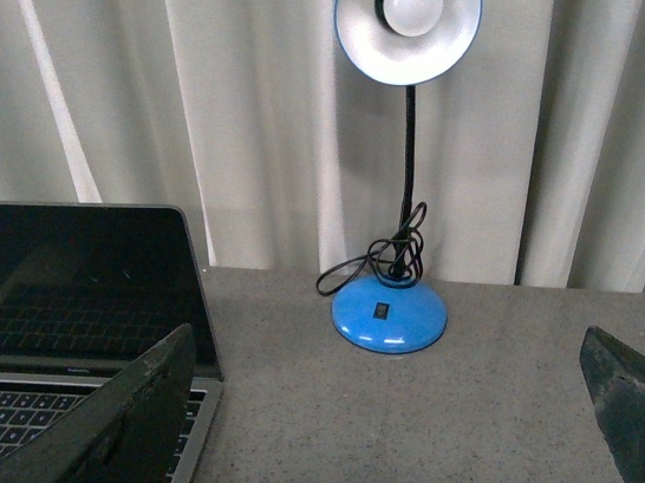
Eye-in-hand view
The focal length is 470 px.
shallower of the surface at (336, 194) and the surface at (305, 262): The surface at (336, 194).
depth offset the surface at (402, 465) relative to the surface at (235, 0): -10 cm.
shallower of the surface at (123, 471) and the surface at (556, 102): The surface at (123, 471).
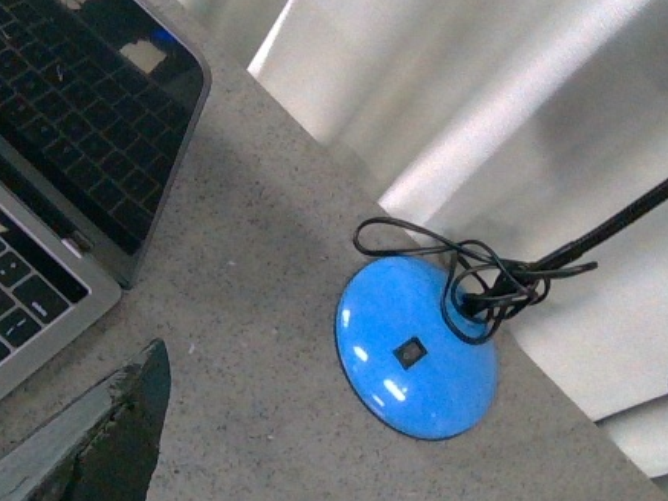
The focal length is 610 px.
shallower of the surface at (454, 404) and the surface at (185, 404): The surface at (185, 404).
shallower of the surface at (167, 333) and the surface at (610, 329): The surface at (167, 333).
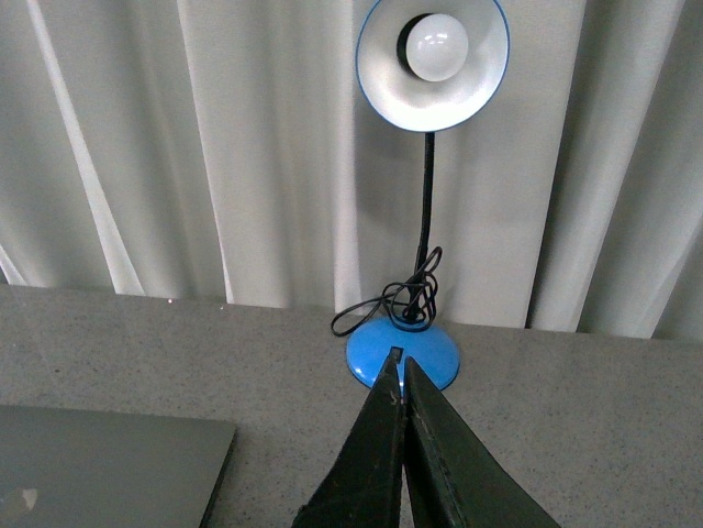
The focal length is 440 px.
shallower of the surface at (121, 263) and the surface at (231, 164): The surface at (231, 164).
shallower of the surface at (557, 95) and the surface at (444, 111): The surface at (444, 111).
